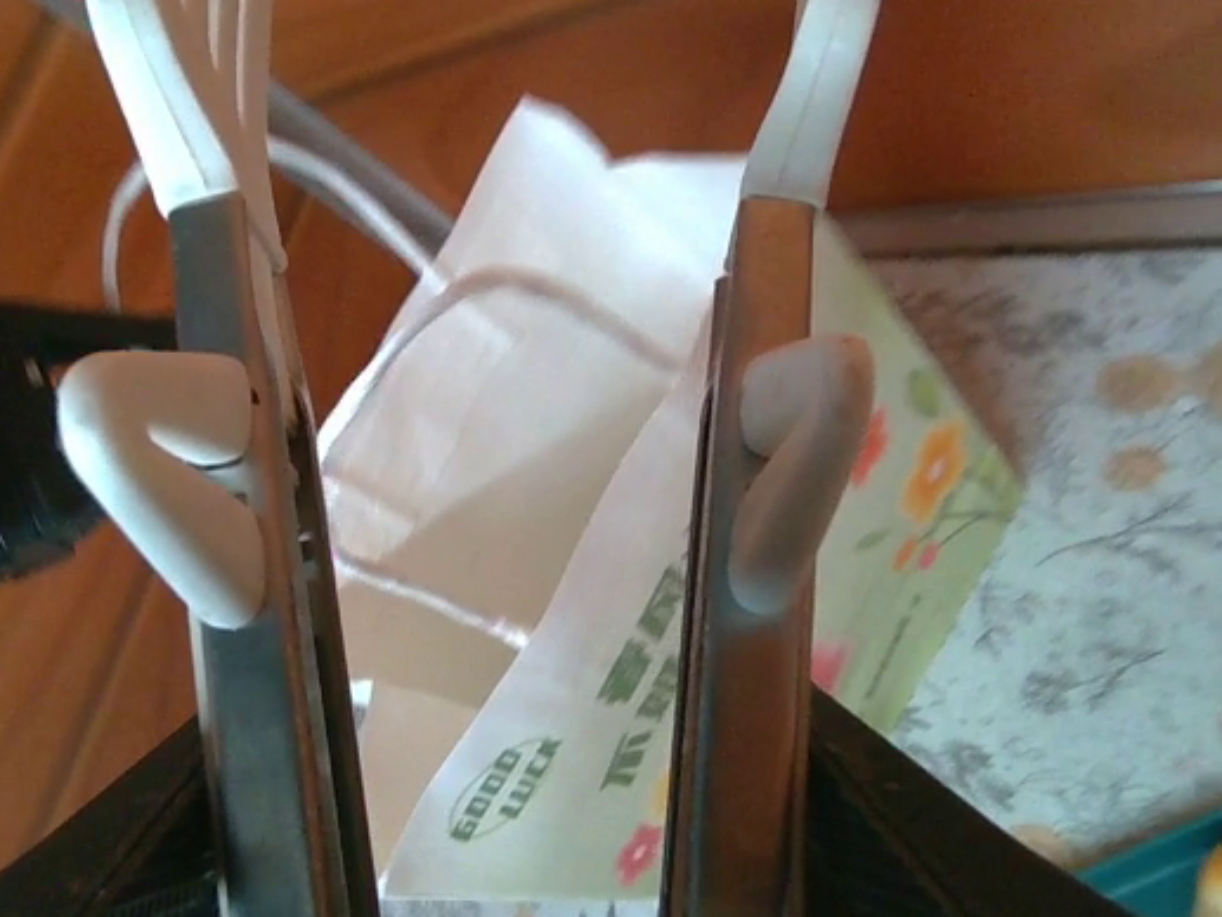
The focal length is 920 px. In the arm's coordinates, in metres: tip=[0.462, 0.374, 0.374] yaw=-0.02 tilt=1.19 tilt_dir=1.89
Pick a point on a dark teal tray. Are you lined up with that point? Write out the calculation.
Dark teal tray: at (1149, 880)
Going straight down, the gripper lands at: (514, 725)
Gap right in the image ≈ 0.005 m
Gap up in the image ≈ 0.017 m, ignoring height (the point only appears below the landing spot because of the viewpoint)
Image right, in the arm's axes = (cos(yaw), sin(yaw)) = (cos(-0.02), sin(-0.02)) = (1.000, -0.020)
Image up, in the arm's axes = (-sin(yaw), cos(yaw)) = (0.020, 1.000)
Move = gap right * image right + gap up * image up = 0.005 * (1.000, -0.020) + 0.017 * (0.020, 1.000) = (0.005, 0.017) m
New position = tip + move = (0.462, 0.374) + (0.005, 0.017) = (0.467, 0.391) m
Distance to move = sqrt(0.005^2 + 0.017^2) = 0.018 m
Lined up (within 0.02 m)? 0.018 < 0.02, so yes
